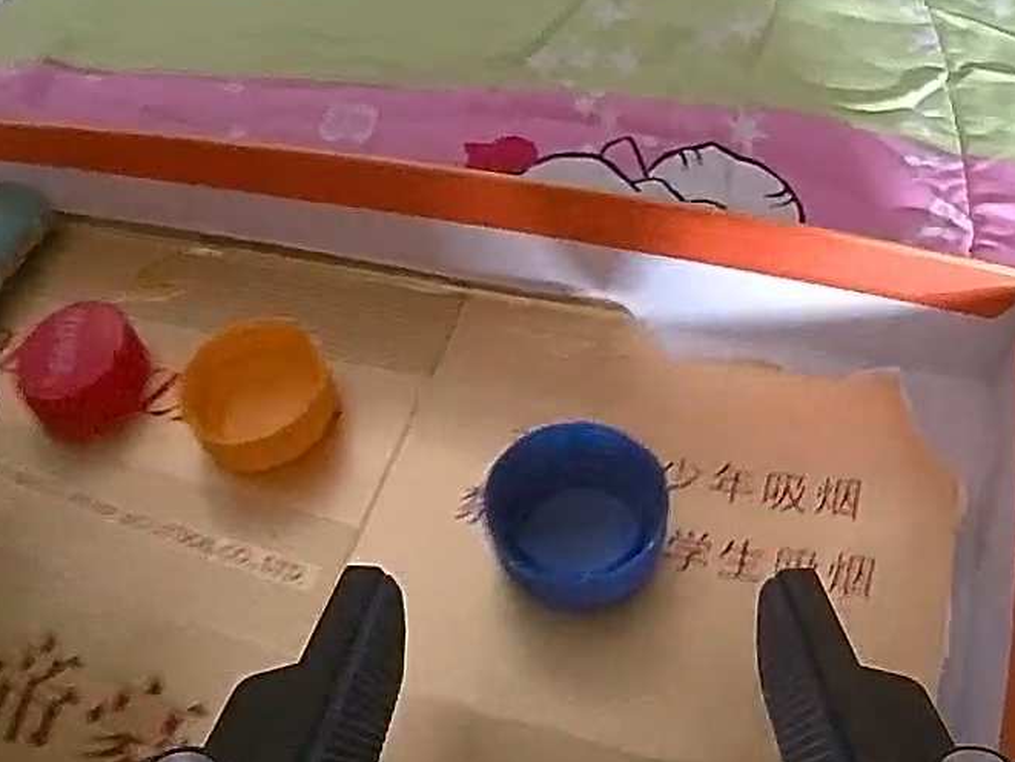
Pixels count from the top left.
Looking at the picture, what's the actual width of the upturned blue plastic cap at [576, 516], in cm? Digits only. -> 3.1
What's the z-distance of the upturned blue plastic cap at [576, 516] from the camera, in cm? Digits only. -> 16.1
